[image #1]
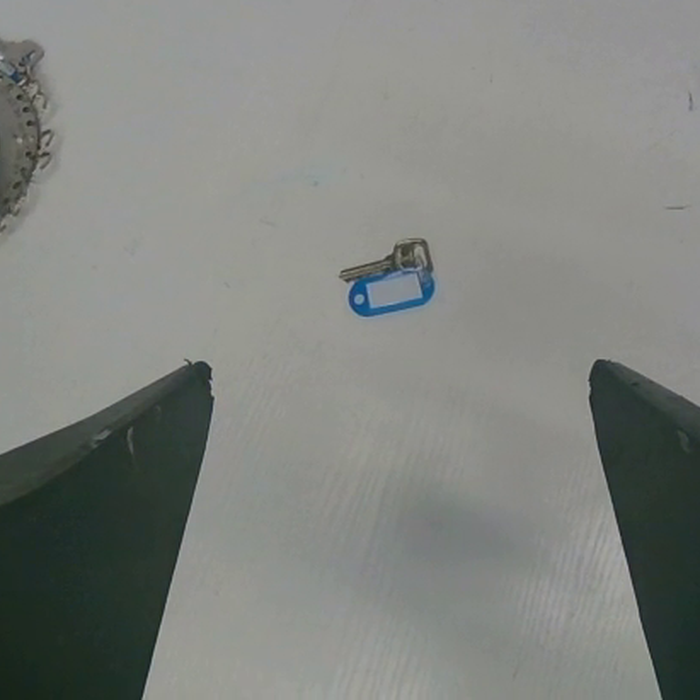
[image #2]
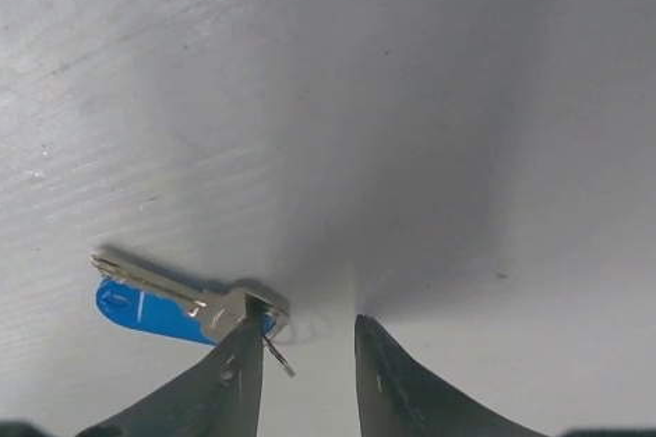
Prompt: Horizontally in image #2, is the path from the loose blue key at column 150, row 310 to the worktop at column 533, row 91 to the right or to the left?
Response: right

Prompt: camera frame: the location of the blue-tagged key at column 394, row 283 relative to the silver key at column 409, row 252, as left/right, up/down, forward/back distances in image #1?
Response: 0.009 m to the left, 0.017 m down and 0.005 m back

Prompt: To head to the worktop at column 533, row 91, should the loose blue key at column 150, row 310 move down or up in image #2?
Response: up

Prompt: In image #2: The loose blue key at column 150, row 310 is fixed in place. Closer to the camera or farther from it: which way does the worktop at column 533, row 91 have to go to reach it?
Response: farther

